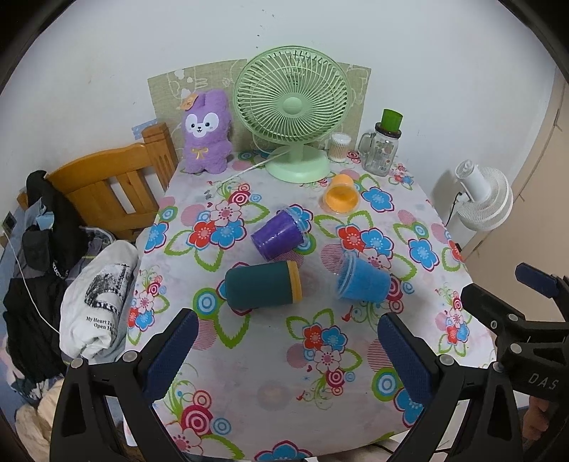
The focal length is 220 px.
(1) If y grows downward from the top of the photo, does the cotton-swab jar have a bigger y than the purple cup near (279, 234)?
Solution: No
(2) If this photo were printed on thin paper and held up to a light, would the purple plush toy look to the right or left of the cotton-swab jar when seen from the back?
Solution: Right
(3) If this photo were turned upside down, which would then appear lower in it: the blue cup near (363, 281) or the orange cup near (341, 195)?
Solution: The orange cup
(4) If a horizontal line sweeps up the photo from its bottom edge, which would it touch first, the blue cup near (363, 281) or the orange cup near (341, 195)?
Solution: The blue cup
